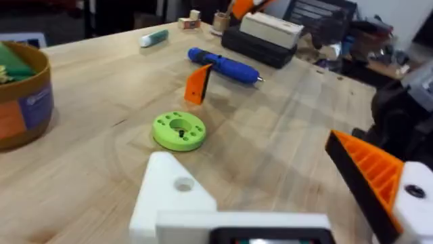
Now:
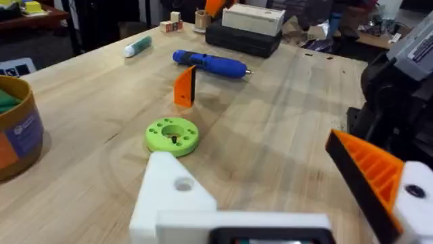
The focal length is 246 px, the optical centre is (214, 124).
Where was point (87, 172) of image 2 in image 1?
[92, 153]
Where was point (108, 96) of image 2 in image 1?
[120, 82]
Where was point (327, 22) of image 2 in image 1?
[339, 43]
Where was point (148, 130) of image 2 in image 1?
[156, 121]
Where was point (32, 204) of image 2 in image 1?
[34, 176]
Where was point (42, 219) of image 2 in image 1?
[43, 193]
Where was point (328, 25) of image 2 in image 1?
[340, 47]
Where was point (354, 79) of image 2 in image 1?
[361, 102]
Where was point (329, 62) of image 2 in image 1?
[339, 82]
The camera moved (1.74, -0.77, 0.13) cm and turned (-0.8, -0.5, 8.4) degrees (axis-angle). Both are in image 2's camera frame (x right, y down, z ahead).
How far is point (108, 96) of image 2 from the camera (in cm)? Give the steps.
Same point in image 1: (120, 82)
Lens distortion: small
With the camera's turn undone = (120, 82) rotated by (0.8, 0.5, -8.4) degrees = (117, 93)
Disparity in x = 117 − 108 = 9 px, too small to triangulate
Depth ≈ 52.1 cm
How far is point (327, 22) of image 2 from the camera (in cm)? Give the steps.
Same point in image 1: (339, 43)
Lens distortion: small
With the camera's turn undone = (339, 43) rotated by (0.8, 0.5, -8.4) degrees = (329, 21)
Disparity in x = 329 − 327 = 2 px, too small to triangulate
Depth ≈ 162.1 cm
